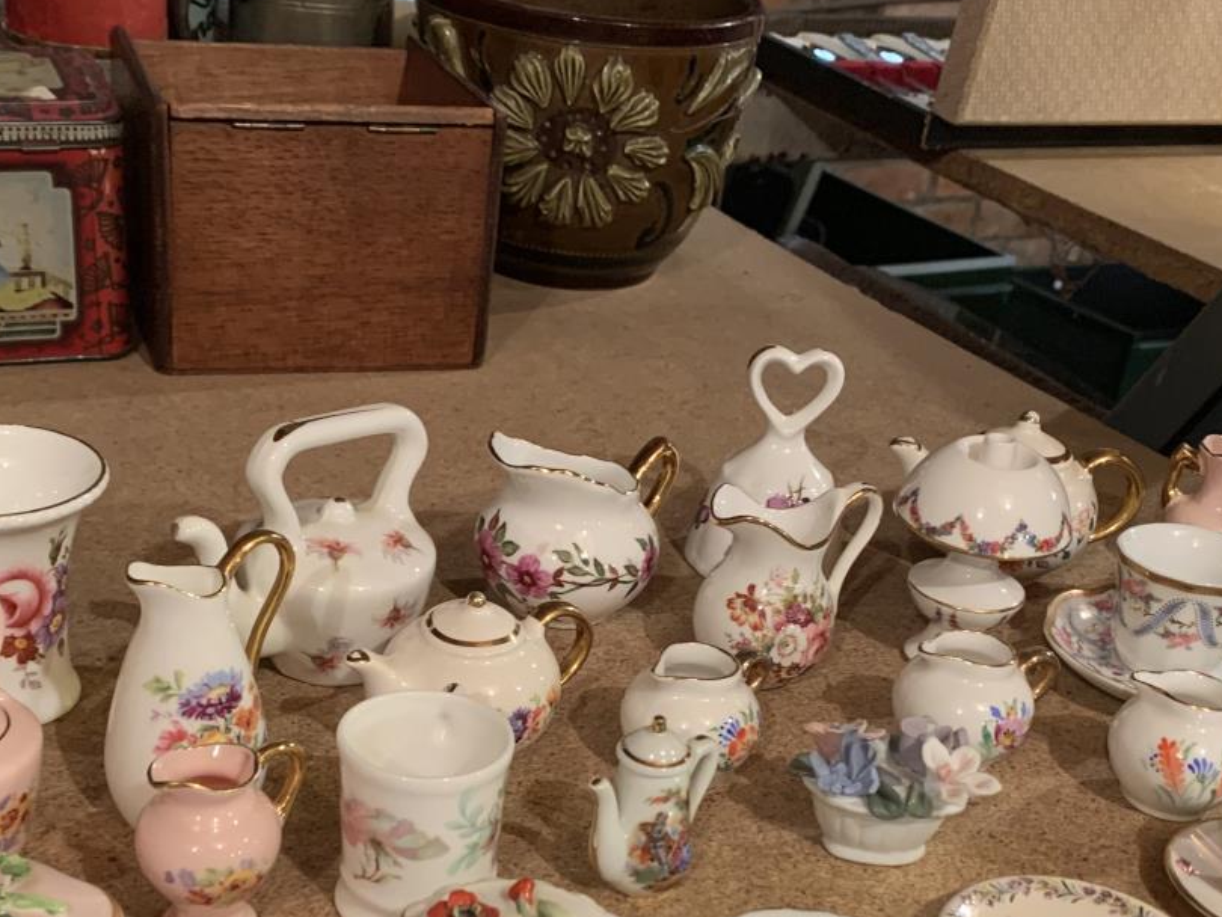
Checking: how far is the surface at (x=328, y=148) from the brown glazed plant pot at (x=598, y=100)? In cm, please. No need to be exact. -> Approximately 13 cm.
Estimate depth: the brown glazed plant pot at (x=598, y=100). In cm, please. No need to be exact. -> Approximately 100 cm.
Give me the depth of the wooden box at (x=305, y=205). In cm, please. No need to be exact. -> Approximately 93 cm.
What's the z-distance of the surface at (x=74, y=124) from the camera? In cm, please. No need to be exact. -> Approximately 89 cm.
